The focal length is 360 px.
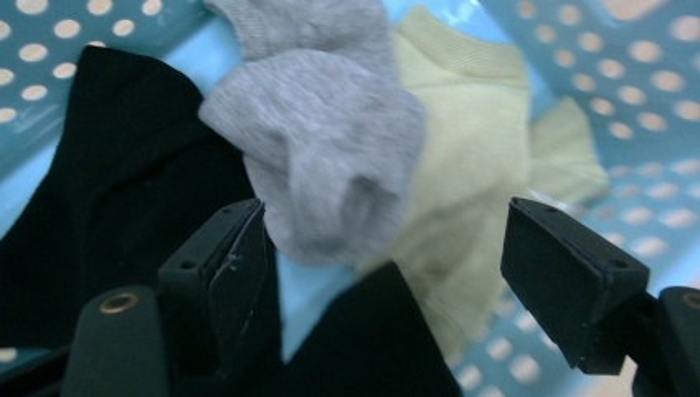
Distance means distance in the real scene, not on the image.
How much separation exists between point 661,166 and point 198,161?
0.199 meters

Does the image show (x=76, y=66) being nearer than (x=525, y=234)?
No

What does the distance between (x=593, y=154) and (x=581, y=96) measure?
3.0cm

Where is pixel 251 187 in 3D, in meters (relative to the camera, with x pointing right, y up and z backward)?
(-0.044, 0.005, -0.163)

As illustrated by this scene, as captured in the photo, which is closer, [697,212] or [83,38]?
[697,212]

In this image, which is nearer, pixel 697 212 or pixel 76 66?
pixel 697 212

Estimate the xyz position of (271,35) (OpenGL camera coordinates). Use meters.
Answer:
(-0.035, 0.074, -0.162)

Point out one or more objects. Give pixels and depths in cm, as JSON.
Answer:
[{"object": "crumpled grey knit sock", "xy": [322, 156], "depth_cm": 13.8}, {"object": "pale yellow sock", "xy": [471, 166], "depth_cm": 17.2}, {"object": "black sock", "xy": [106, 191], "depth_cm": 15.0}]

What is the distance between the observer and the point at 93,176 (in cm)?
15.4

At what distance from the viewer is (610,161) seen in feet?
0.593

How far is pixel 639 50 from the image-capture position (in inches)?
5.62

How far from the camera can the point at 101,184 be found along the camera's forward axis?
15.2 centimetres

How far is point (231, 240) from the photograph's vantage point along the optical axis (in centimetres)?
7.9

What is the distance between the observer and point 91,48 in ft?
0.489

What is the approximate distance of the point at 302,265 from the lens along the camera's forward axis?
0.176 meters

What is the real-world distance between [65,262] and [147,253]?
36mm

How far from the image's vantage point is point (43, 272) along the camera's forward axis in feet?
0.497

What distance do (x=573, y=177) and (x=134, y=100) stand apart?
0.646ft
